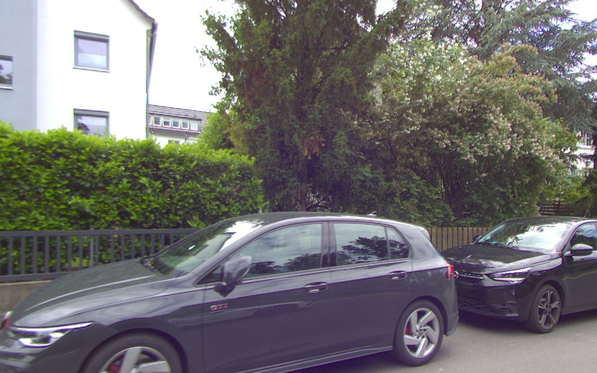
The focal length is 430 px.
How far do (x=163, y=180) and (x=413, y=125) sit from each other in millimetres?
4527

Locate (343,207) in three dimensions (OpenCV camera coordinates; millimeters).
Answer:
(921, 411, 8736)

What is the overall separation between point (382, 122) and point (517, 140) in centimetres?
311

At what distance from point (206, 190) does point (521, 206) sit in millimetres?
7735

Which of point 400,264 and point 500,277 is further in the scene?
point 500,277

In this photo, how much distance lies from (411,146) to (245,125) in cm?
355

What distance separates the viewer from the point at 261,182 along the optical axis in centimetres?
757

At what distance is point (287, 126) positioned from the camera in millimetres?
7097

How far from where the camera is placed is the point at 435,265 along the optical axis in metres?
4.29

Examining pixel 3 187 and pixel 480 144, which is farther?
pixel 480 144

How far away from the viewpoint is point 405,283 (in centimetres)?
406

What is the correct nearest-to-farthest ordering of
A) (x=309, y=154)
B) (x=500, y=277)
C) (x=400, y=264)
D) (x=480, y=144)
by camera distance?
(x=400, y=264), (x=500, y=277), (x=309, y=154), (x=480, y=144)

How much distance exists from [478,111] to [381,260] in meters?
6.56

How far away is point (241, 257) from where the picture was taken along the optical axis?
3250 millimetres

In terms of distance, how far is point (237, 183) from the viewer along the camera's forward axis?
717 centimetres

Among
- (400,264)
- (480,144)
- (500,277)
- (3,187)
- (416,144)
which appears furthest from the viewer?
(416,144)

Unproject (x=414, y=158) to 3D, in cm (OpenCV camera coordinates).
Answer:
(254, -59, 932)

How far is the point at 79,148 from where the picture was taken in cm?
603

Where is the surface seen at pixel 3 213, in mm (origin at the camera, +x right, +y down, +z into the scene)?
(-3733, 330, 5653)

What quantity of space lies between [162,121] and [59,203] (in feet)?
135

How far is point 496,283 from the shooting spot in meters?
5.18

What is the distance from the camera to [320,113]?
705 cm

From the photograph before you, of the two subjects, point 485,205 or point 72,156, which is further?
point 485,205
